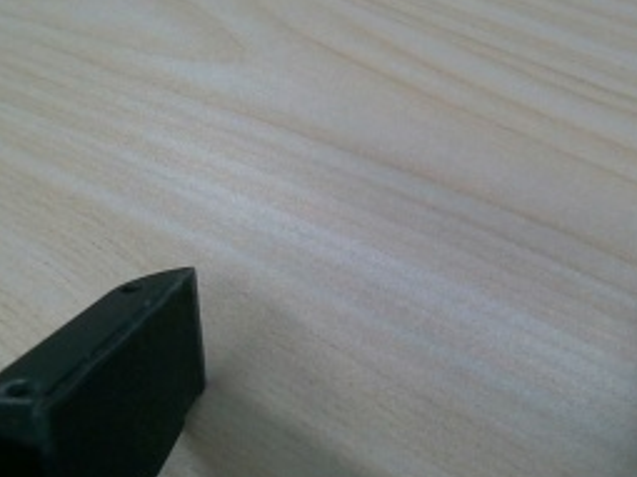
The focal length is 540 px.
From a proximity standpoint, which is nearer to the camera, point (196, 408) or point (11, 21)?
point (196, 408)

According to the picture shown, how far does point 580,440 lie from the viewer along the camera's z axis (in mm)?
87

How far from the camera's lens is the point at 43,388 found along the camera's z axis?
0.057m

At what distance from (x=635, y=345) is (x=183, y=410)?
7.9 cm

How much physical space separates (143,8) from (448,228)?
0.103m

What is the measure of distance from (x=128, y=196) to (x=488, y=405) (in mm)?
86

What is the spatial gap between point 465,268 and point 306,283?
0.032m

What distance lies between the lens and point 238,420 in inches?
3.83

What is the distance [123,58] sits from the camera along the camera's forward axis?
14.5 centimetres

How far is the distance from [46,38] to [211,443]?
0.376 feet

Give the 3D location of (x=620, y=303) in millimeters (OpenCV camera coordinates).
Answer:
(58, 13, 97)

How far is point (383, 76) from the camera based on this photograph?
132 millimetres

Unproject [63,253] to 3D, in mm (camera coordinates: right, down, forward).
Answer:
(-51, 3, 119)

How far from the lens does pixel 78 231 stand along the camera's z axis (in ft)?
0.398

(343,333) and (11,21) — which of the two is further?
(11,21)

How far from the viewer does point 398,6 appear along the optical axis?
14.4 cm

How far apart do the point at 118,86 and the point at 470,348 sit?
10.4 cm

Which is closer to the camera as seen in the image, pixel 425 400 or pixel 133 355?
pixel 133 355

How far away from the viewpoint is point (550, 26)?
0.439 feet

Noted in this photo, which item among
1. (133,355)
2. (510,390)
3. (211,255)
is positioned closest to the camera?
(133,355)

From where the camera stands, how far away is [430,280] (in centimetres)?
10.5

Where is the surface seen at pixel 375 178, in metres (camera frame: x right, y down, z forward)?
(0.013, -0.013, 0.118)

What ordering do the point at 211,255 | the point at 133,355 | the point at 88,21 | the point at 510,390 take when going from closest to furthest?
the point at 133,355
the point at 510,390
the point at 211,255
the point at 88,21
